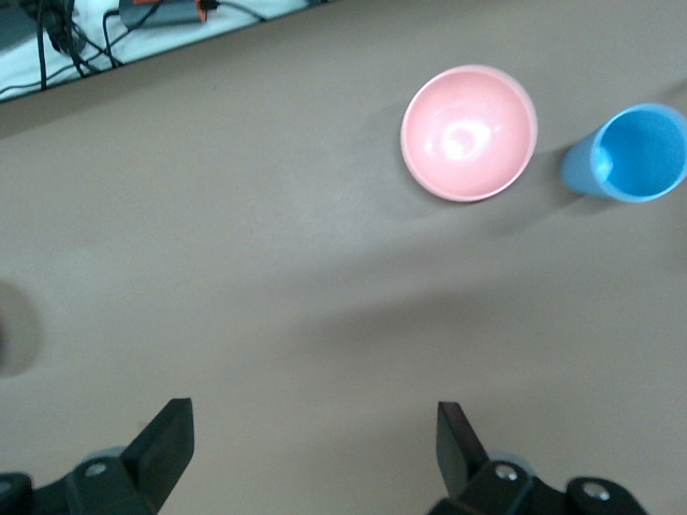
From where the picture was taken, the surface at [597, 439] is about 49.8 centimeters away.
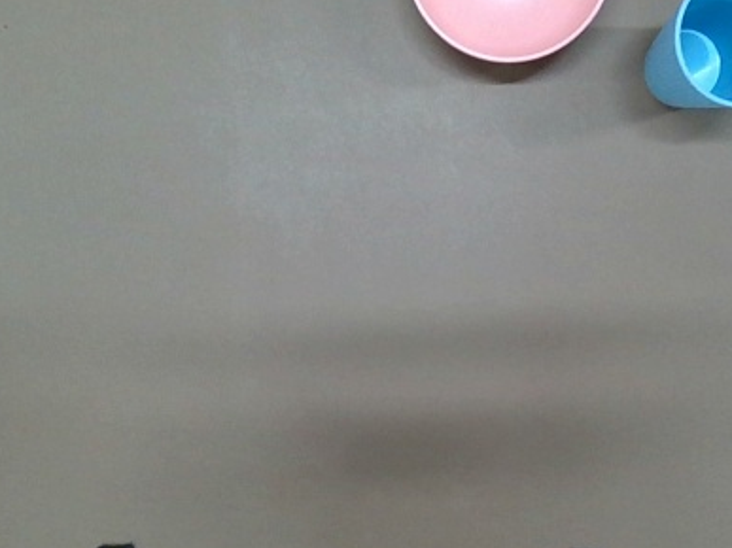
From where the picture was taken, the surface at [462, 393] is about 55.3 centimeters away.
